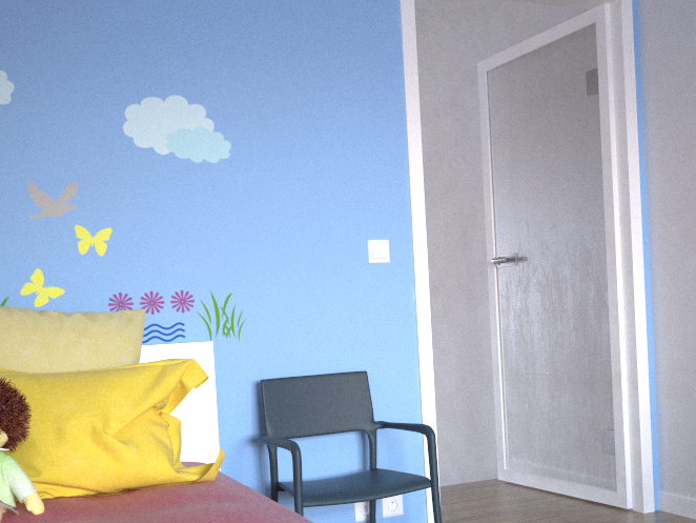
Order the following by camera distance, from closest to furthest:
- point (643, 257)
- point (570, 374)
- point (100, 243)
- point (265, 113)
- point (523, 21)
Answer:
point (100, 243)
point (265, 113)
point (643, 257)
point (570, 374)
point (523, 21)

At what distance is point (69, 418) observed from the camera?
7.20ft

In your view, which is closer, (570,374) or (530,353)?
(570,374)

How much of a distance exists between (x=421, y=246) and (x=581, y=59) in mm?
1239

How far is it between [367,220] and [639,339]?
4.14ft

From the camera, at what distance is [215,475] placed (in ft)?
7.81

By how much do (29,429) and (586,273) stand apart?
252 cm

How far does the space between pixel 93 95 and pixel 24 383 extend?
109 centimetres

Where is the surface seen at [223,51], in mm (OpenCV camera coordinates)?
(-407, -686, 3159)

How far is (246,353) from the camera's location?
3108mm

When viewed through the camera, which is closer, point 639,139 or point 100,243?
point 100,243

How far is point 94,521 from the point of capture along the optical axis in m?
1.93

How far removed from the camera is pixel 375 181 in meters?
3.33

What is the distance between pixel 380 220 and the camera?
3323 mm

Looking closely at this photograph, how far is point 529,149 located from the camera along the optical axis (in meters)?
4.31

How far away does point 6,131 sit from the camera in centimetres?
289

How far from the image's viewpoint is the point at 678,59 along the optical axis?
360cm

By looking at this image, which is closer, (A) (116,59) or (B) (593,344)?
(A) (116,59)

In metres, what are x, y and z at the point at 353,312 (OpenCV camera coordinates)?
(0.02, 0.18, 3.26)

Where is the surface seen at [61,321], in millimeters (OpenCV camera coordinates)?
(-799, 170, 2639)

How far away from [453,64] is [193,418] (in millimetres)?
3012

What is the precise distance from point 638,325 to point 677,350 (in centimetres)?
19

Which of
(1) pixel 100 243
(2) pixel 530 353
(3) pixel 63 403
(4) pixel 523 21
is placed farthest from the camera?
(4) pixel 523 21
